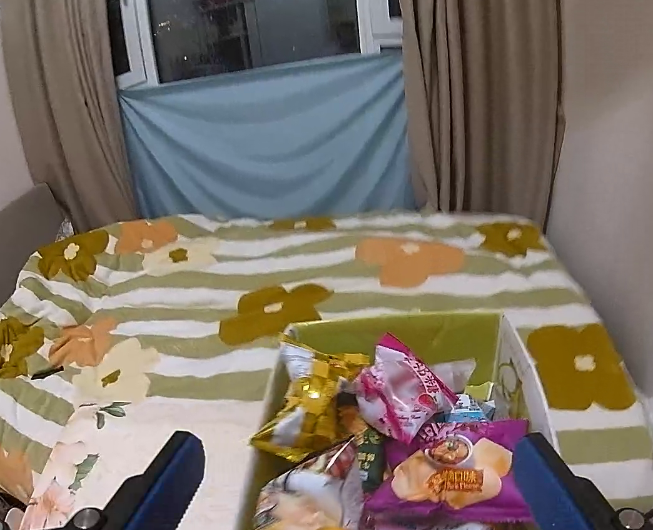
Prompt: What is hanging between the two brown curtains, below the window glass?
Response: A light blue cloth is hanging between the curtains.

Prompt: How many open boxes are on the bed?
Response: There is one open box on the bed.

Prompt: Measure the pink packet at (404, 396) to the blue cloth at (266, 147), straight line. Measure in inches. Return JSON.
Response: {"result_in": 56.1}

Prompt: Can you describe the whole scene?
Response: The photo shows a bedroom with a bed covered in a striped, flowered bedspread. Colorful shiny packets fill a container in the foreground, with dark gripper fingers at the bottom edge. Behind the bed there is a window with a dark view outside and brown curtains.

